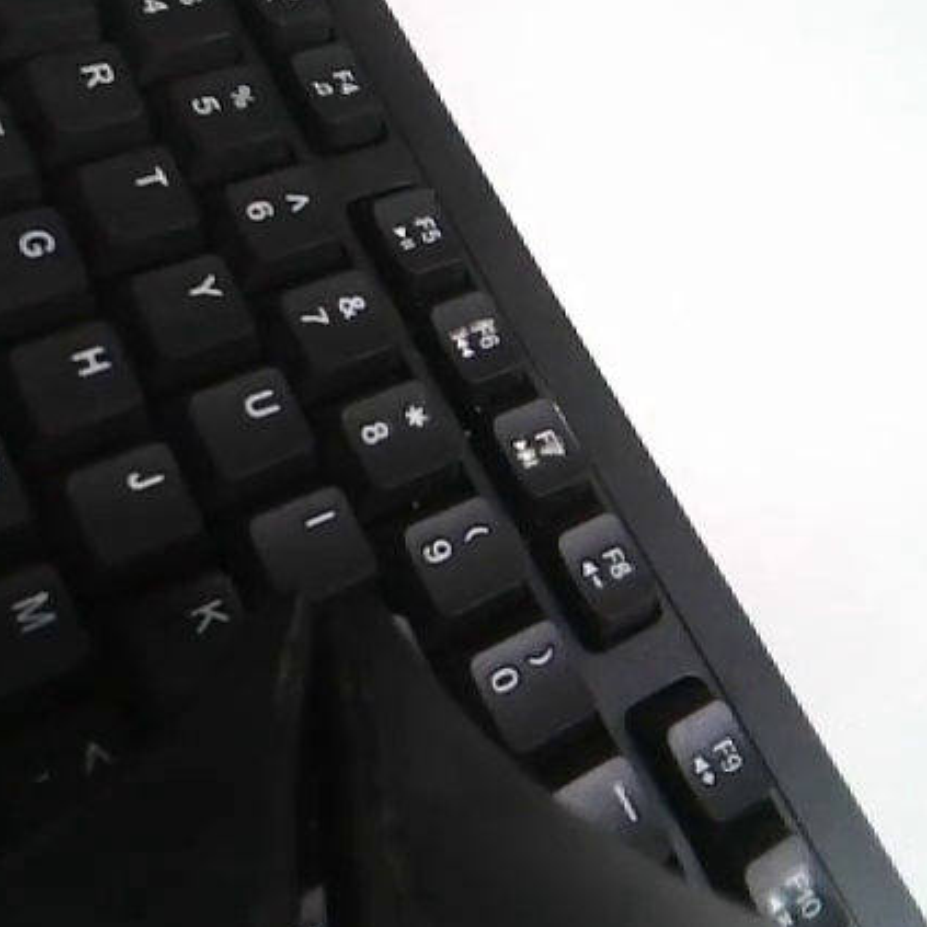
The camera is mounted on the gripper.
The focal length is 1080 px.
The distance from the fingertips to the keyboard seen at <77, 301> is 0.066m.
